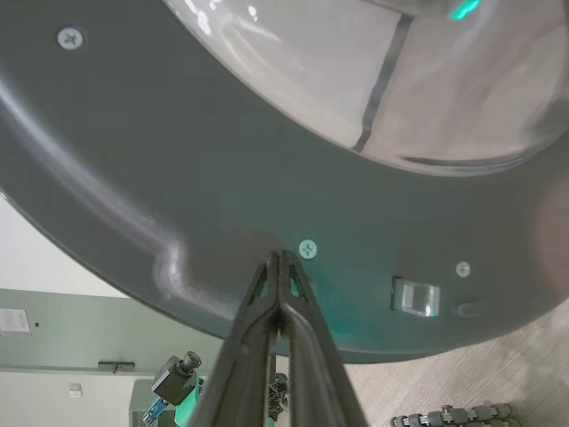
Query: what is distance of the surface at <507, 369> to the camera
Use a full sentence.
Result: From where the picture was taken, the surface at <507, 369> is about 20.2 inches away.
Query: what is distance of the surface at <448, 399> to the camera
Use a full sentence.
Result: From where the picture was taken, the surface at <448, 399> is about 24.1 inches away.
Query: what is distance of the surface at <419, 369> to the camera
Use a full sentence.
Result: From where the picture was taken, the surface at <419, 369> is about 28.4 inches away.
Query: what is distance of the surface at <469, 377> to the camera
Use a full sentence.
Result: From where the picture was taken, the surface at <469, 377> is about 22.8 inches away.
